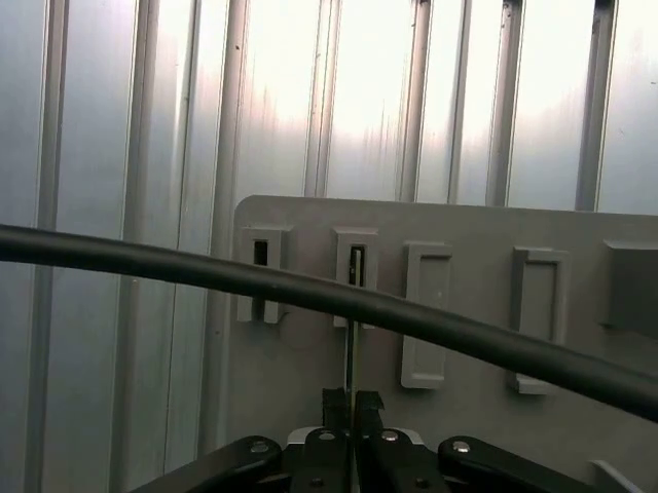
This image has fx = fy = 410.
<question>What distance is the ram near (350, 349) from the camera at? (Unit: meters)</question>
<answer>0.159 m</answer>
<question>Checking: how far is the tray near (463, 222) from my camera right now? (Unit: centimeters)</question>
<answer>17.2 cm</answer>
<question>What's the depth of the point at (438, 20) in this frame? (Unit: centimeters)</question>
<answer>17.6 cm</answer>
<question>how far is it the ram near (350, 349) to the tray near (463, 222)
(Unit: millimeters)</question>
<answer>71 mm</answer>
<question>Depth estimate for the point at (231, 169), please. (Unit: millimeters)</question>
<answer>180 mm</answer>
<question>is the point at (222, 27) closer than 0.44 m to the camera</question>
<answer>yes</answer>
